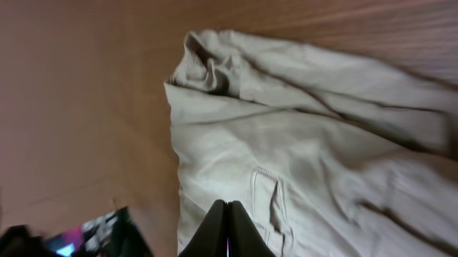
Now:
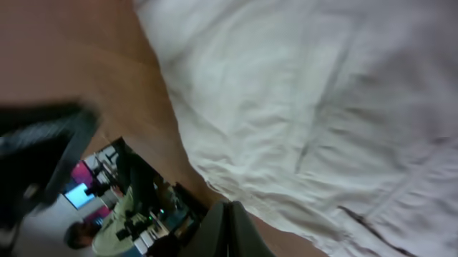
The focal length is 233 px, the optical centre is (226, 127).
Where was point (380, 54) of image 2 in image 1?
[327, 207]
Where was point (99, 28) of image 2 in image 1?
[137, 121]
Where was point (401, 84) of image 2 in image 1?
[341, 231]
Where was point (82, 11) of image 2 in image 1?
[128, 106]
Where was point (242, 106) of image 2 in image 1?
hidden
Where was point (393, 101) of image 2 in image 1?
[338, 242]
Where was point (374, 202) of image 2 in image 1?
out of view
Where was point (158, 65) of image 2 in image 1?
[176, 163]
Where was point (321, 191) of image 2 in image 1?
out of view
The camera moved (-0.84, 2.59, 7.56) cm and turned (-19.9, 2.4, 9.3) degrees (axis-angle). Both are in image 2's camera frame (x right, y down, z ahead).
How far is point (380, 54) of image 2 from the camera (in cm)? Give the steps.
Match in image 1: (327, 207)
Lens distortion: small
With the camera's turn undone = (327, 207) rotated by (19.9, -2.4, -9.3) degrees = (316, 108)
Shift in x = 316 − 380 = -64 px
Pixels from centre = 316 − 226 = 90 px
Depth = (focal length × move right − pixels from centre × move ahead) / shift = (233 × (-0.84) − 90 × 7.56) / (-64) = (-195.72 − 680.4) / (-64) = -876.12 / (-64) = 13.7 cm
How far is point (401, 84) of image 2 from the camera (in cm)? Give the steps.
Match in image 1: (341, 231)
Lens distortion: small
With the camera's turn undone = (341, 231) rotated by (19.9, -2.4, -9.3) degrees = (329, 126)
Shift in x = 329 − 401 = -72 px
Pixels from centre = 329 − 226 = 103 px
Depth = (focal length × move right − pixels from centre × move ahead) / shift = (233 × (-0.84) − 103 × 7.56) / (-72) = (-195.72 − 778.68) / (-72) = -974.4 / (-72) = 13.5 cm
